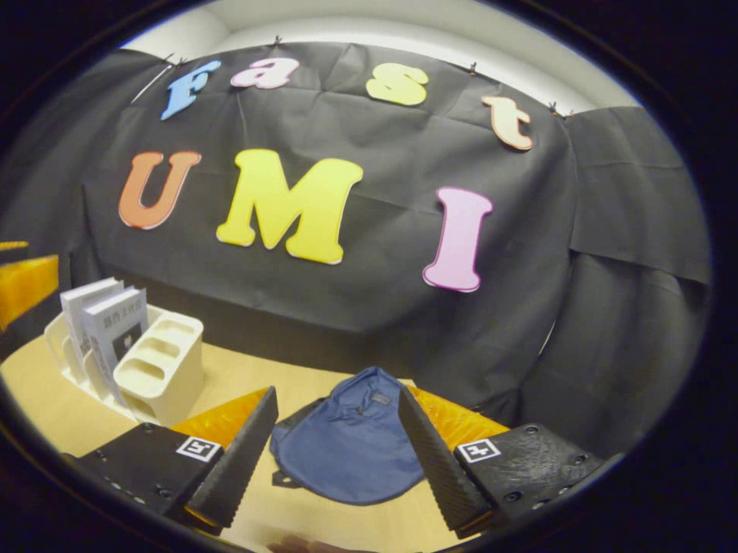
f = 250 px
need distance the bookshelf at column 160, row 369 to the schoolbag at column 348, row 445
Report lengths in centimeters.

about 33.5 cm

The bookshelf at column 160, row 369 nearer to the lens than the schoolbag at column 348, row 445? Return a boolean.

true

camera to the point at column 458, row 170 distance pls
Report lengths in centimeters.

about 67.4 cm

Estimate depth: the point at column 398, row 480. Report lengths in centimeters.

about 26.1 cm

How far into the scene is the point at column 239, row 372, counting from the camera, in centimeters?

about 48.9 cm

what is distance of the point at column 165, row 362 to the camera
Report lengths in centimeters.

about 26.4 cm

